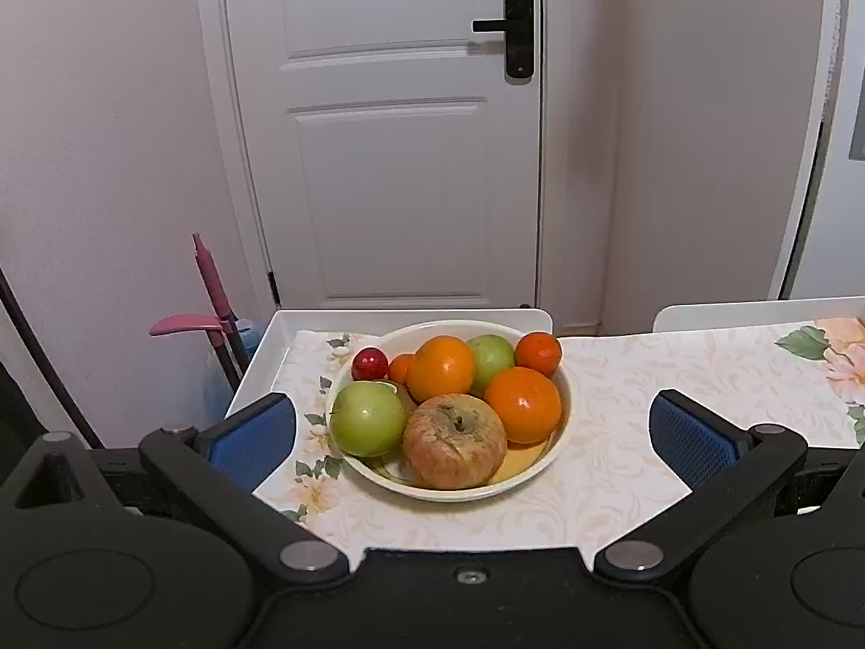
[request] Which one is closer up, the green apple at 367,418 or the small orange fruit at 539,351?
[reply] green apple
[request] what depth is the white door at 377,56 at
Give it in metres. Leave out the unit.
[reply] 1.205
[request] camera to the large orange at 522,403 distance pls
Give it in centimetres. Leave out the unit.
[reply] 39.5
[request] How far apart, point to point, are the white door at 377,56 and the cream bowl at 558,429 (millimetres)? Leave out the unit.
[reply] 1048
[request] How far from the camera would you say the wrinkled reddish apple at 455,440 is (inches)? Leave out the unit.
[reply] 13.6
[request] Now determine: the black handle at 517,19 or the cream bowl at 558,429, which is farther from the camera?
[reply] black handle
